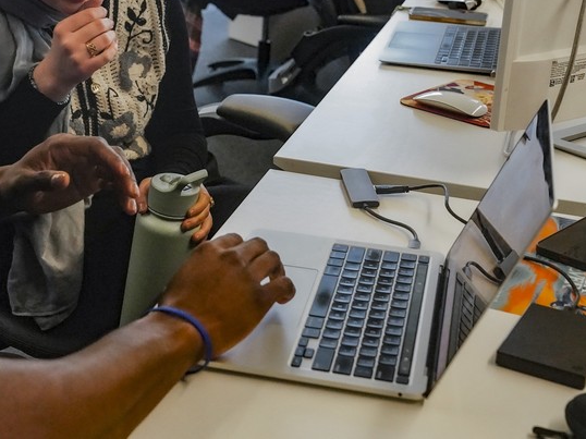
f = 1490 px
From this vantage point, how far off is the laptop keyboard seen at (365,314) in metres?
Answer: That's 1.65 m.
How far is the point at (511,69) from me, looking through this camera in metres?
Answer: 1.95 m, roughly.
How far is the green water bottle seen at (159,241) from me, looking through this camera in metres?
Answer: 1.80 m or so.
In terms of depth, which comes first from the camera: the point at (185,344) or the point at (187,232)?
Answer: The point at (185,344) is closer.
What's the distance to the point at (348,279) from the camera position in metres?
Answer: Looks like 1.73 m.
What's the length of the vector from the point at (187,232) to the green water bottle seen at (159,241) in metres?
Answer: About 0.04 m.
Checking: how far is the black external hard drive seen at (556,345) from my camera right now in metres?
Answer: About 1.60 m.
